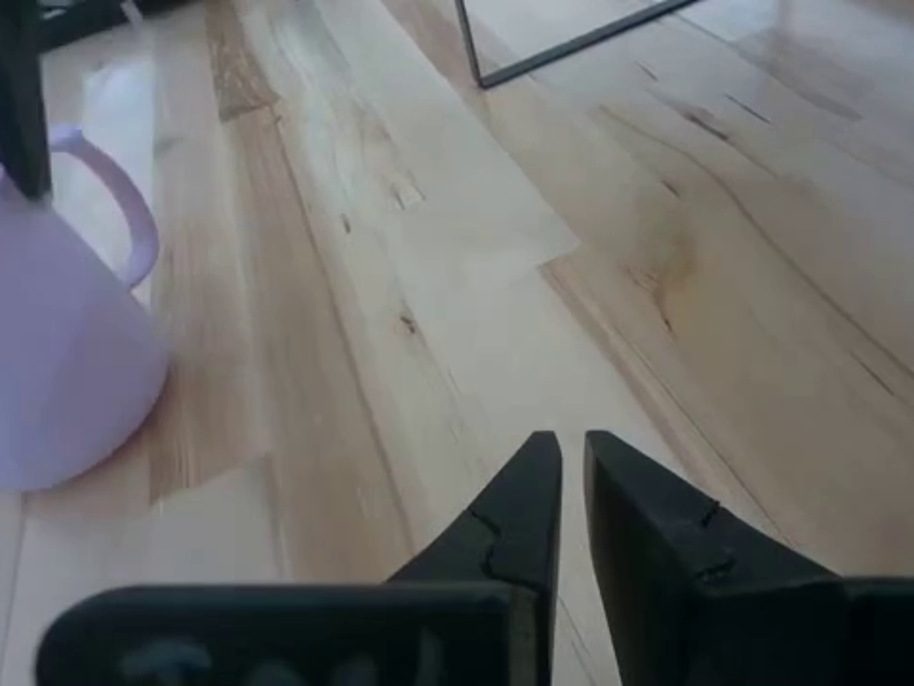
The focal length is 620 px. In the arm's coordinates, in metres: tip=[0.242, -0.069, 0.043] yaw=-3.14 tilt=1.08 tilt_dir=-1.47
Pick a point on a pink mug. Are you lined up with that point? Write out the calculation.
Pink mug: at (33, 351)
Spot straight below the gripper: (597, 581)
Offset right in the image ≈ -0.158 m
Offset up in the image ≈ 0.059 m
Image right, in the arm's axes = (cos(yaw), sin(yaw)) = (cos(-3.14), sin(-3.14)) = (-1.000, -0.002)
Image up, in the arm's axes = (-sin(yaw), cos(yaw)) = (0.002, -1.000)
Move = offset right × image right + offset up × image up = -0.158 × (-1.000, -0.002) + 0.059 × (0.002, -1.000) = (0.158, -0.059) m
New position = tip + move = (0.242, -0.069) + (0.158, -0.059) = (0.400, -0.128) m
Distance to move = √(0.158² + (-0.059)²) = 0.169 m
Lined up (within 0.02 m)? 0.169 ≥ 0.02, so no
